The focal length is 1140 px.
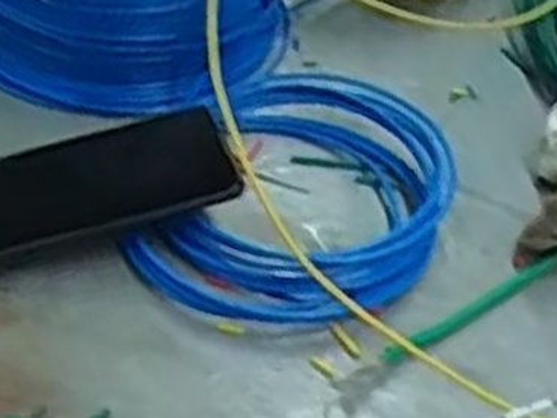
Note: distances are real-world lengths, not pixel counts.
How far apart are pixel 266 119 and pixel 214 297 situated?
5.74 inches

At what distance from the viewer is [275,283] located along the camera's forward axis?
0.569 meters

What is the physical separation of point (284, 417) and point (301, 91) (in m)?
0.217

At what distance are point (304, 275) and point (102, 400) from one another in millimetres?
121

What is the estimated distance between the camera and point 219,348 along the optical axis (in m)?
0.549

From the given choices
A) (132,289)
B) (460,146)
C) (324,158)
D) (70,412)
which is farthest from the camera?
(460,146)

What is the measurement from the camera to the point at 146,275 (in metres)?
0.559

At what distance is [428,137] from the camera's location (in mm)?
650

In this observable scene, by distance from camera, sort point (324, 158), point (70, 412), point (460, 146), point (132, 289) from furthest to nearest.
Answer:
point (460, 146), point (324, 158), point (132, 289), point (70, 412)

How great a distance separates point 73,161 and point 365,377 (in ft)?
0.630

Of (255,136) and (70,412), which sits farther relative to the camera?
(255,136)

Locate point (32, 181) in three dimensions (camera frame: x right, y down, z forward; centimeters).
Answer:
(-13.1, -1.4, 60.5)

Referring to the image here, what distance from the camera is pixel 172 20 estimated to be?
0.655 meters

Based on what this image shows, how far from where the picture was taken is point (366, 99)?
0.658m

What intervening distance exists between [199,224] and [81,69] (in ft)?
0.478

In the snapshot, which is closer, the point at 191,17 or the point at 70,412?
the point at 70,412

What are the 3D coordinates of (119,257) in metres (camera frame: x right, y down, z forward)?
(-0.079, 0.024, 0.564)

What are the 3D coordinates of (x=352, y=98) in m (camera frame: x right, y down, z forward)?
(0.043, -0.064, 0.660)

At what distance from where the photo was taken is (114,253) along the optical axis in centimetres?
56.3

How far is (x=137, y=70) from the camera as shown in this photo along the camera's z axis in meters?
0.661

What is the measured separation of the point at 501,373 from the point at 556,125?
172 millimetres

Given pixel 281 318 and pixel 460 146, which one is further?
pixel 460 146

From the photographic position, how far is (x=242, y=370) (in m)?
0.543
